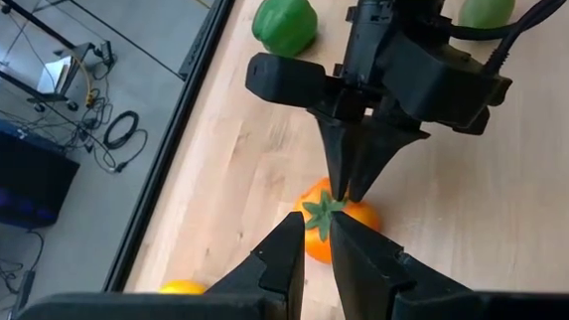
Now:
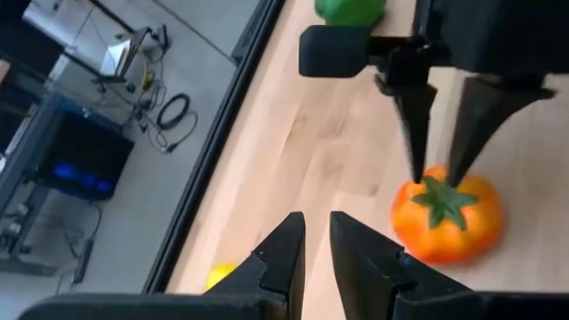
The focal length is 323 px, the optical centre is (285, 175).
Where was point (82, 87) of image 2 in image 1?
[16, 107]
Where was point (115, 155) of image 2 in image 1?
[57, 178]
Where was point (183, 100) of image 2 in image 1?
[131, 118]
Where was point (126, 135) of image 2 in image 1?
[70, 156]
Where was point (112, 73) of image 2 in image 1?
[51, 90]
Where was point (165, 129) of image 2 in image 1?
[113, 148]
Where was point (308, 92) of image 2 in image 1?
[251, 108]
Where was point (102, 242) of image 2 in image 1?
[45, 274]
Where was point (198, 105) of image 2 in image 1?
[146, 123]
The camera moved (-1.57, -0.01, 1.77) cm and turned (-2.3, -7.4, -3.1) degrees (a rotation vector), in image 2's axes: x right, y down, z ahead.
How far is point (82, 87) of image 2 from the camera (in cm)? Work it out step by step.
Same point in image 1: (16, 107)
Lens distortion: small
With the camera's turn undone = (16, 107) rotated by (2.3, 7.4, 3.1) degrees = (82, 88)
Shift in y = 88 - 87 = 1 px, too small to triangulate
Depth by eye ~ 278.9 cm
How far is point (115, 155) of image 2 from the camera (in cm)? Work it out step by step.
Same point in image 1: (57, 178)
Lens distortion: small
With the camera's turn undone = (57, 178) rotated by (2.3, 7.4, 3.1) degrees = (115, 155)
Shift in x = 115 - 115 = 0 px, too small to triangulate
Depth by eye ~ 227.7 cm
